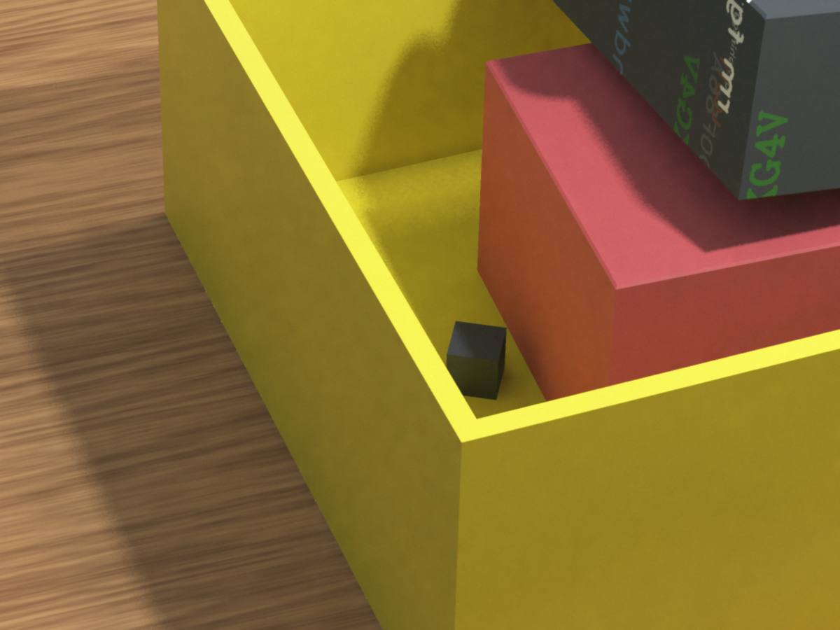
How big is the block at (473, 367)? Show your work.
Physical size ≈ 2.3 cm
Endpoints: (470, 396), (480, 324)
Size in pixels = sqrt((480 - 470)^2 + (396 - 324)^2) = 73 px
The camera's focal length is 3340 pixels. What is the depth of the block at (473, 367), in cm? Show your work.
Depth = focal length * physical size / size in pixels = 3340 * 2.3 / 73 = 105.2 cm
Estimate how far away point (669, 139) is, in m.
1.01
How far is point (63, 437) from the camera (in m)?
1.03
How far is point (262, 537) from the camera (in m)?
1.00
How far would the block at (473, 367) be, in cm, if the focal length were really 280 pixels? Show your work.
Depth = focal length * physical size / size in pixels = 280 * 2.3 / 73 = 8.8 cm
